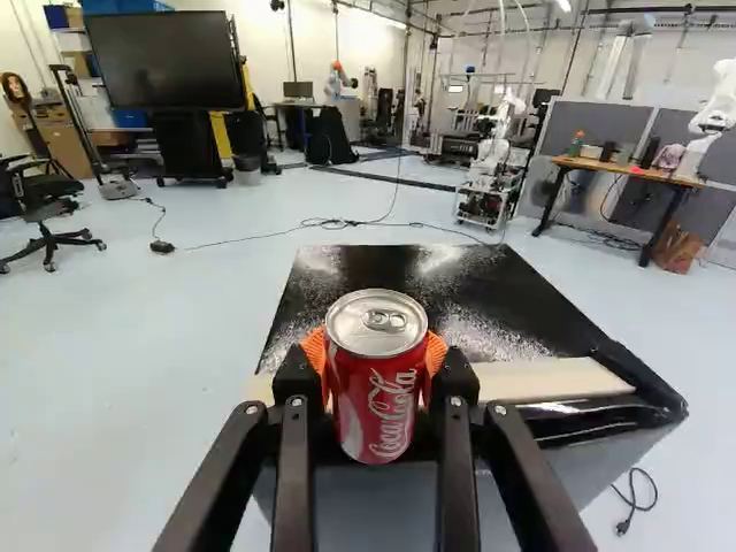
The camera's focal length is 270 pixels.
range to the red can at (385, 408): 0.16 m
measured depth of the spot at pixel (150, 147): 4.18 m
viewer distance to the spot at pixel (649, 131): 2.41 m
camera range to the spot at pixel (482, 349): 0.36 m
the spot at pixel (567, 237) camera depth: 2.86 m
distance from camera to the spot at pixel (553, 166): 2.99 m
